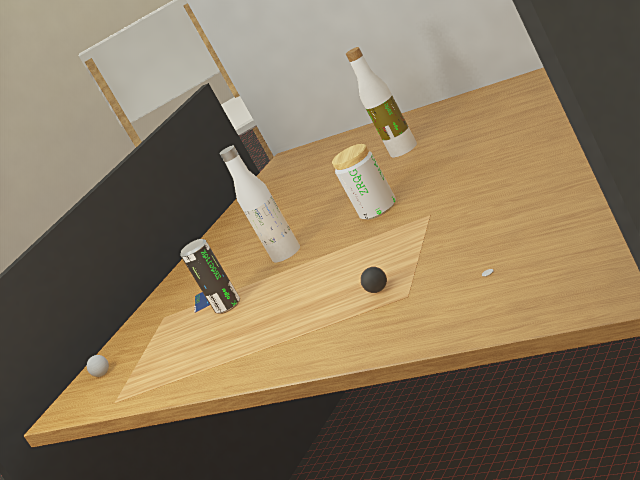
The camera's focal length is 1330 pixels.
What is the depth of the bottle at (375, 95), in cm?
268.3
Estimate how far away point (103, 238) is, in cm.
273.9
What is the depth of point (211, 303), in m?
2.38
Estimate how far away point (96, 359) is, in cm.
239.8
